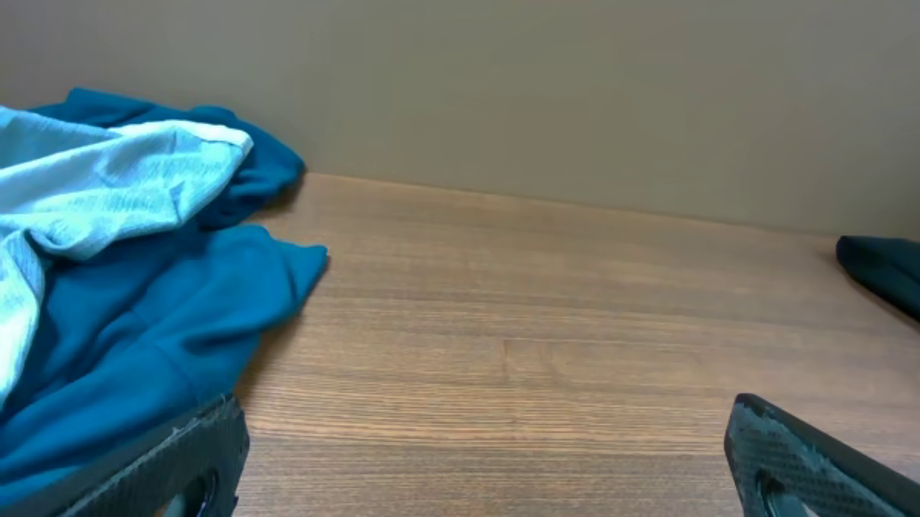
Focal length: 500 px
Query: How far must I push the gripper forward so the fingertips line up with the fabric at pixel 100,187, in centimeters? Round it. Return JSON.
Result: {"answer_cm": 30}
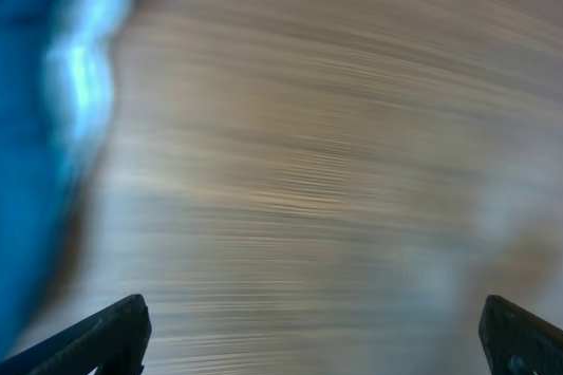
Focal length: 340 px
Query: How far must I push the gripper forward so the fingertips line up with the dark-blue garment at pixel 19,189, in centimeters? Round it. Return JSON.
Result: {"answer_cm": 9}
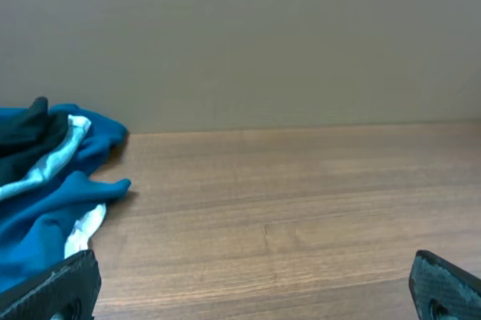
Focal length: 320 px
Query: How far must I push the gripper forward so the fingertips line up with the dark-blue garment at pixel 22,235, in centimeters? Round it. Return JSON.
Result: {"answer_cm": 17}
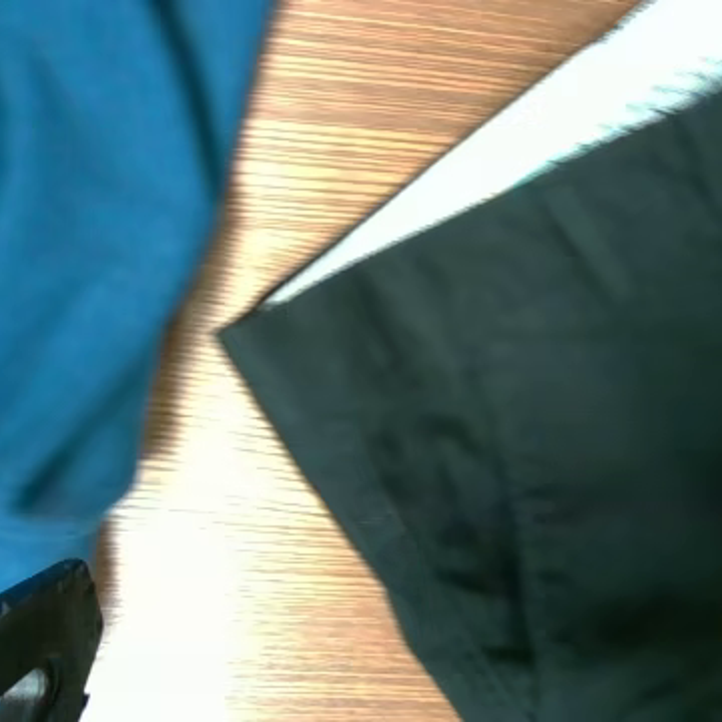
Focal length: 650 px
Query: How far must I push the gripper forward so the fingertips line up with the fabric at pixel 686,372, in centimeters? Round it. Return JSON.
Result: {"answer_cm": 14}
